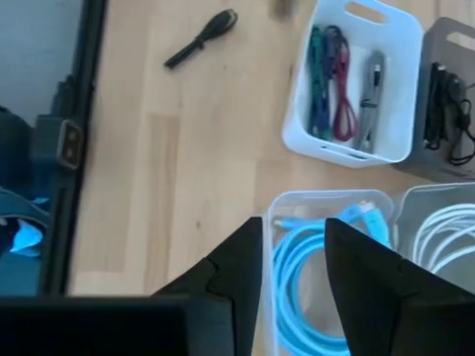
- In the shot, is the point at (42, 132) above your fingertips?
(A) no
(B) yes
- (B) yes
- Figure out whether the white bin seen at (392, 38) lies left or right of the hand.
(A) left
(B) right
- (B) right
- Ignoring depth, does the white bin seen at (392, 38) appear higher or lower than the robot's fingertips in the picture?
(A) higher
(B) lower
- (A) higher
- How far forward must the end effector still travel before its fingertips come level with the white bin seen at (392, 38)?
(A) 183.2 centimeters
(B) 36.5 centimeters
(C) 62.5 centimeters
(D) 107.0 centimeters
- (B) 36.5 centimeters
